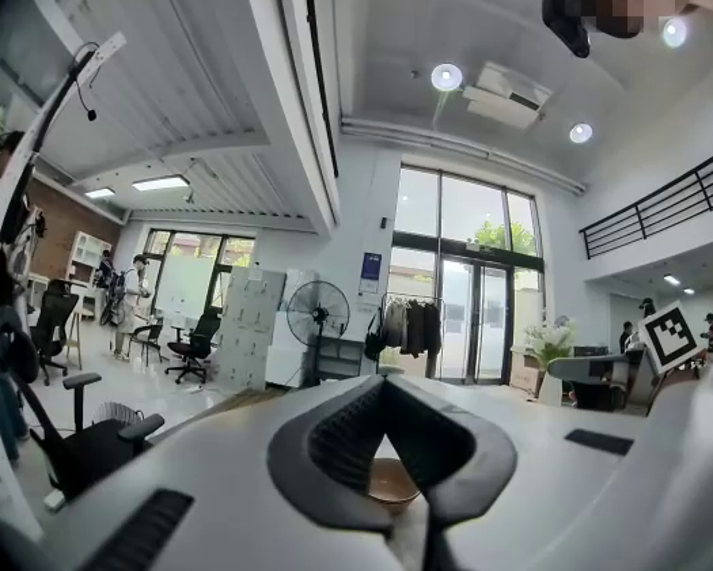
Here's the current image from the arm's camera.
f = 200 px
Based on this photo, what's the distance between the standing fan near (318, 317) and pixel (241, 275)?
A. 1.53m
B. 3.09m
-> A
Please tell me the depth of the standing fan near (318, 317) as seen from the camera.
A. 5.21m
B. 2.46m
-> B
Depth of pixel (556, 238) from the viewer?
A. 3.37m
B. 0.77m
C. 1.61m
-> A
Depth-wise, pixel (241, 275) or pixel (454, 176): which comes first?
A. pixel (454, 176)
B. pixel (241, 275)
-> B
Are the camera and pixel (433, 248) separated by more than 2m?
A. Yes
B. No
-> A
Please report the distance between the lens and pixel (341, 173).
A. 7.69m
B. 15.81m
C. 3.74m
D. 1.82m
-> C
